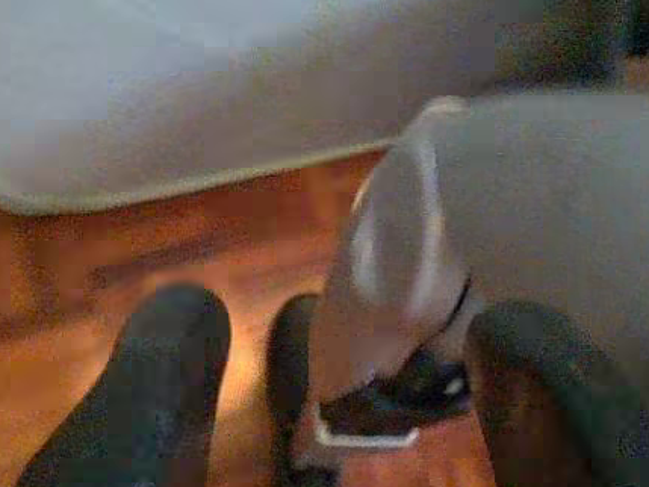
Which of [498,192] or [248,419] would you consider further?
[248,419]

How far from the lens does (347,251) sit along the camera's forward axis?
9.61 inches

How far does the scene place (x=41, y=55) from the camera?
363 mm

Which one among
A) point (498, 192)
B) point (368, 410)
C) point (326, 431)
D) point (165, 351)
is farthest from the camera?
point (326, 431)

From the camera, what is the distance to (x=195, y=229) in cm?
56.4

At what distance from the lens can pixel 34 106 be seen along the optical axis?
40.8 cm

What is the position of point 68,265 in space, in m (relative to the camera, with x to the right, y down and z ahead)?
(-0.230, 0.020, 0.541)

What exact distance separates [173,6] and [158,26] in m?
0.017

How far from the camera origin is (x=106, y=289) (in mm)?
543

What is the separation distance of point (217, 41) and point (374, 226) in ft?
0.790

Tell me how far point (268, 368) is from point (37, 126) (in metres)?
0.279

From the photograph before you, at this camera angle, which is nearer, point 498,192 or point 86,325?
point 498,192

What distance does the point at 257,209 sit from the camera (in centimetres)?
57.9

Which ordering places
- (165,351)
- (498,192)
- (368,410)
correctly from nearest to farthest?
(165,351)
(498,192)
(368,410)

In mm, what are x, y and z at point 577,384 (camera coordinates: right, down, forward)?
(31, 17, 74)

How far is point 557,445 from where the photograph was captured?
7.3 centimetres

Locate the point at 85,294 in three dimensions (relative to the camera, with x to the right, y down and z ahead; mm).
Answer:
(-216, 46, 540)

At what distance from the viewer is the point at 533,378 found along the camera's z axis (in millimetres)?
81

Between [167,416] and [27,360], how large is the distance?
0.529 meters

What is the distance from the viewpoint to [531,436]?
81mm

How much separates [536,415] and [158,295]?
57 mm

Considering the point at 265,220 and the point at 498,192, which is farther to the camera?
the point at 265,220

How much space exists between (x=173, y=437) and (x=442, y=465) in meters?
0.593
